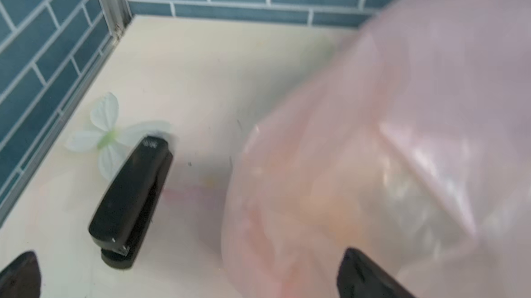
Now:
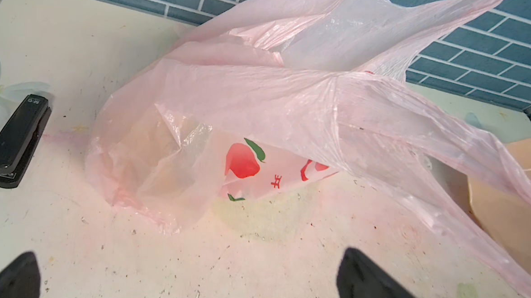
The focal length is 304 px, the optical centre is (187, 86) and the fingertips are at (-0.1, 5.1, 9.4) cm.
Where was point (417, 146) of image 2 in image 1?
out of view
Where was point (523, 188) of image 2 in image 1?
out of view
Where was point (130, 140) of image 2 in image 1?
[313, 210]
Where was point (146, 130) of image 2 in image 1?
[352, 191]
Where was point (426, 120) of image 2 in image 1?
out of view
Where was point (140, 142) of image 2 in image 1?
[340, 216]
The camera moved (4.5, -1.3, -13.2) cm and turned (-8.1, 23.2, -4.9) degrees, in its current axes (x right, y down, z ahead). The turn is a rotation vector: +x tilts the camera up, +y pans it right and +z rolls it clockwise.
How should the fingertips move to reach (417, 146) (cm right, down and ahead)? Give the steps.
Same point in image 1: out of view, so can't triangulate
Depth by eye: about 18.5 cm
Right of the camera: about 14.1 cm
Down from the camera: about 3.3 cm
Offset = (right, down, depth) - fingertips = (14.1, 3.3, 18.5) - (-0.1, 5.1, 9.4) = (14.2, -1.8, 9.1) cm
Between the fingers? no
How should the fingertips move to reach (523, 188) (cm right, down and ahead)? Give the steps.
Same point in image 1: out of view, so can't triangulate
Depth by eye: about 15.5 cm
Right of the camera: about 17.2 cm
Down from the camera: about 4.8 cm
Offset = (right, down, depth) - fingertips = (17.2, 4.8, 15.5) - (-0.1, 5.1, 9.4) = (17.3, -0.3, 6.1) cm
Between the fingers? no
